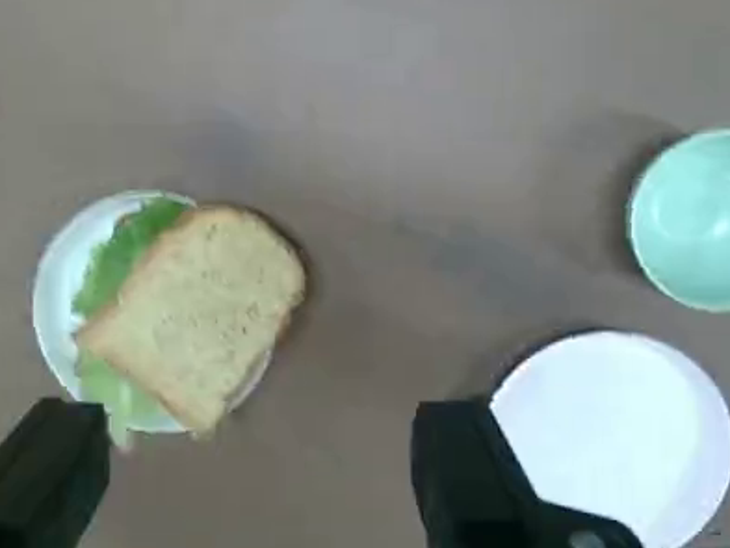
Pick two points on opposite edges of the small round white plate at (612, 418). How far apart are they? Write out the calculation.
Real size ≈ 17.8 cm
Opposite edges: (514, 371), (727, 488)
Size in pixels = √((727 − 514)² + (488 − 371)²) = 243 px
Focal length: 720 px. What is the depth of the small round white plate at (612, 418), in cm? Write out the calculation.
Distance from the camera = focal length × real size ÷ size in pixels = 720 × 17.8 ÷ 243 = 52.7 cm
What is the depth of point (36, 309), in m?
0.543
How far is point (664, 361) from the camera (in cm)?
52.5
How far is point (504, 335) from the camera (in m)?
0.540
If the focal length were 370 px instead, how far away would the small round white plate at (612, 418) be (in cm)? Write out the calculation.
Distance from the camera = focal length × real size ÷ size in pixels = 370 × 17.8 ÷ 243 = 27.1 cm
